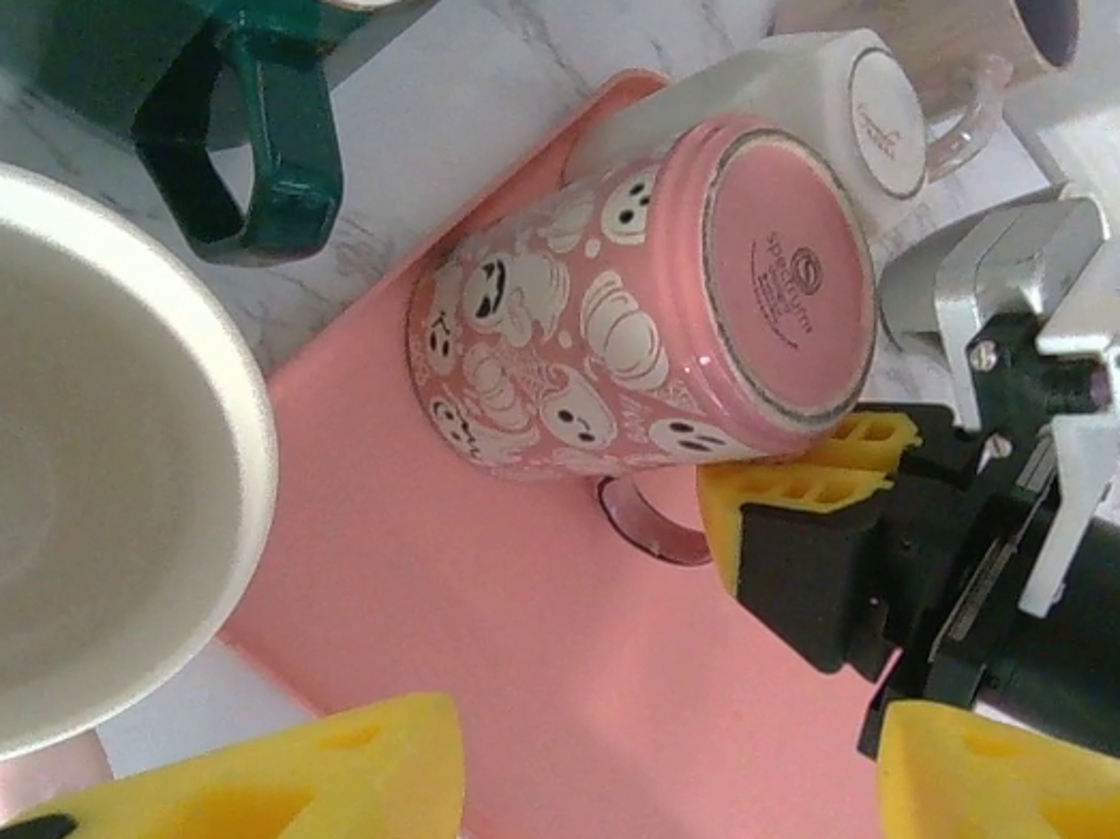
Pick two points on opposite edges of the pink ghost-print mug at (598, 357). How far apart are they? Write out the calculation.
Physical span ≈ 13.8 cm
Endpoints: (439, 432), (862, 234)
Apparent span = √((862 − 439)² + (432 − 234)²) = 467 px
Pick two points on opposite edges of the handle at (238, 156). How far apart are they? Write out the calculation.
Physical span ≈ 3.9 cm
Endpoints: (219, 37), (257, 265)
Apparent span = √((257 − 219)² + (265 − 37)²) = 231 px
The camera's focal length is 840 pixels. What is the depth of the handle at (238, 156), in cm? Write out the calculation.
Distance = focal length × physical span ÷ apparent span = 840 × 3.9 ÷ 231 = 14.2 cm
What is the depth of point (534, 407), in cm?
22.8
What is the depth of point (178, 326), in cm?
13.3
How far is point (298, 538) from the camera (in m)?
0.233
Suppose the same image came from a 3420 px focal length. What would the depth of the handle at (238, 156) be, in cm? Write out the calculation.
Distance = focal length × physical span ÷ apparent span = 3420 × 3.9 ÷ 231 = 57.7 cm
